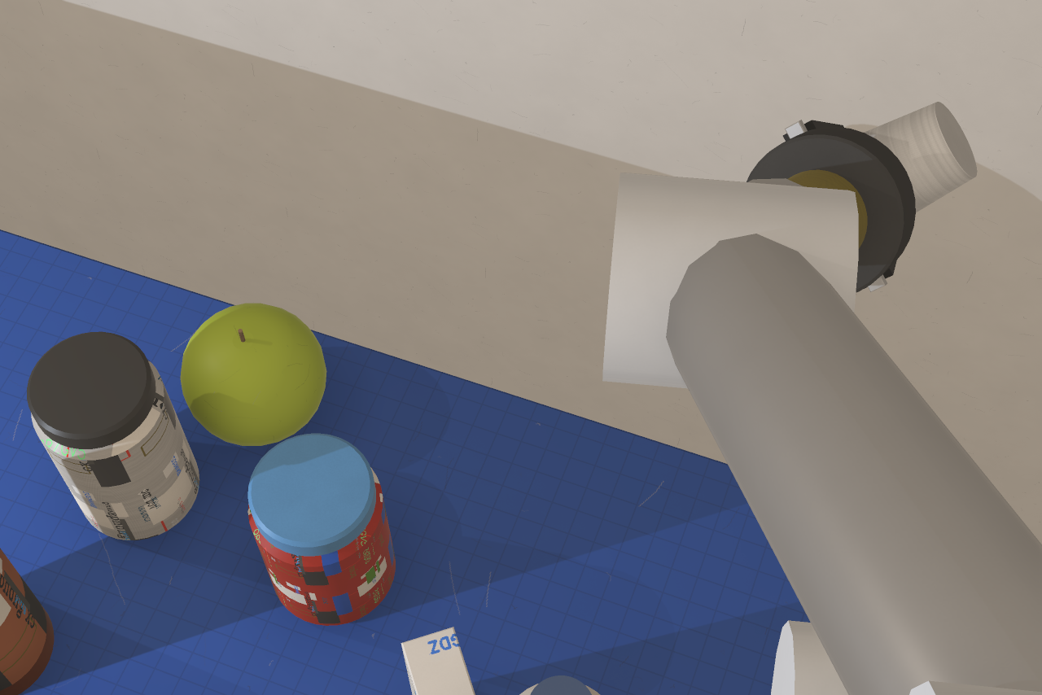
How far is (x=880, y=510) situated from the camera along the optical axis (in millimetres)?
449

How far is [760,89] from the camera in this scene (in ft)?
3.772

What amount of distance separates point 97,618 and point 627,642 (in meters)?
0.295

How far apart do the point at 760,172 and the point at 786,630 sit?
0.260m

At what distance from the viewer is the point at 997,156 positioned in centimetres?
111.8

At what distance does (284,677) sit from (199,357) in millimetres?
183

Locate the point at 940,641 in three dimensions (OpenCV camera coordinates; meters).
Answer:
(0.106, 0.074, 0.398)

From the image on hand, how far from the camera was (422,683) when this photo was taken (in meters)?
0.766

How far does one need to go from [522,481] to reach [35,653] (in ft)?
0.933

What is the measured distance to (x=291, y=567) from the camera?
80.3 centimetres

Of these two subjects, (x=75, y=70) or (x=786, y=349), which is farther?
(x=75, y=70)

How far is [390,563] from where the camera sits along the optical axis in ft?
2.831

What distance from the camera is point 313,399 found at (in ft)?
2.948

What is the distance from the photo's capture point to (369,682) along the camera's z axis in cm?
85.7

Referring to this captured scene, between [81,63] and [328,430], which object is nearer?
[328,430]

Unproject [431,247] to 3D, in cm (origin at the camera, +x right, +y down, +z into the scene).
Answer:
(-8.5, -9.5, 149.7)

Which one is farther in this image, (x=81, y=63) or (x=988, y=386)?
(x=81, y=63)

